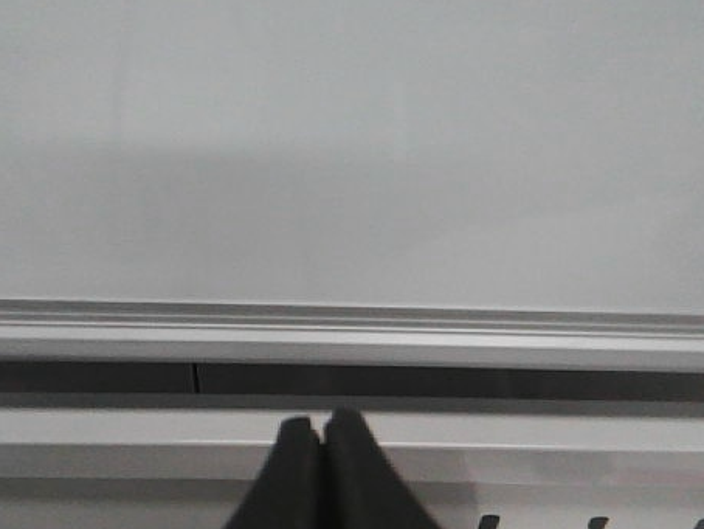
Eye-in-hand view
How much distance lies between point (x=45, y=463) and the board located at (x=320, y=95), point to point in centimeters? Digits only. -> 16.4
Estimate, in the real 3D scene, the distance from point (x=372, y=64) to point (x=37, y=81). Report lengths in centimeters. Digits only. -> 8.6
Guess how far the board located at (x=320, y=95) is from the lens. Report lengths in centimeters. Digits only. -> 20.4
I'd like the distance from the camera to point (x=200, y=273). Report lengths in centimeters. Digits only. -> 23.3
